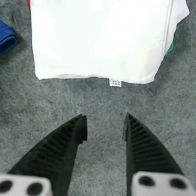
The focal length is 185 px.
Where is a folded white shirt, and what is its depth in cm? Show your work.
Position in the image: (101, 41)
Edges: (31, 43), (172, 43)
Size in the image = 172 - 31 = 141 px
Actual size ≈ 16.1 cm
Distance from the camera = focal length × actual size / size in the image = 185 × 16.1 / 141 = 21.1 cm
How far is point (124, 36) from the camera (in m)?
0.208
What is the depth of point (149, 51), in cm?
21.2
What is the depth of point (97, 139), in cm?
28.3
